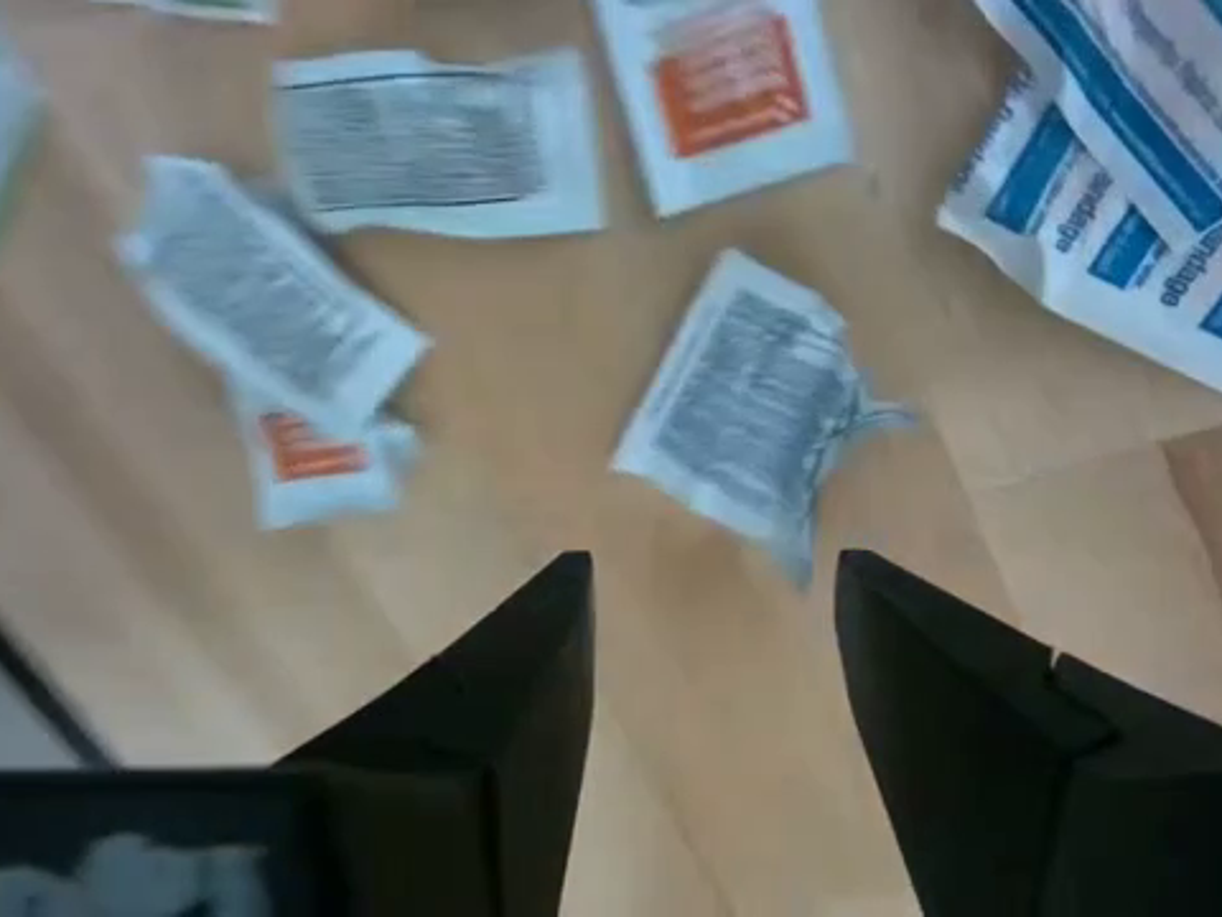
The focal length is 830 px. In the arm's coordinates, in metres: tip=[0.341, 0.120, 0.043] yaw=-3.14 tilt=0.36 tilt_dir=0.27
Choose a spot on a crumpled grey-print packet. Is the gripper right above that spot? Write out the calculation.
Crumpled grey-print packet: pixel (749, 408)
Spot straight below the gripper: (802, 452)
Error right in the image ≈ -0.010 m
Error up in the image ≈ 0.007 m
Image right, in the arm's axes = (cos(yaw), sin(yaw)) = (cos(-3.14), sin(-3.14)) = (-1.000, -0.002)
Image up, in the arm's axes = (-sin(yaw), cos(yaw)) = (0.002, -1.000)
Move = error right × image right + error up × image up = -0.010 × (-1.000, -0.002) + 0.007 × (0.002, -1.000) = (0.010, -0.007) m
New position = tip + move = (0.341, 0.120) + (0.010, -0.007) = (0.351, 0.113) m
Distance to move = √(0.010² + (-0.007)²) = 0.012 m
Lined up (within 0.02 m)? 0.012 < 0.02, so yes
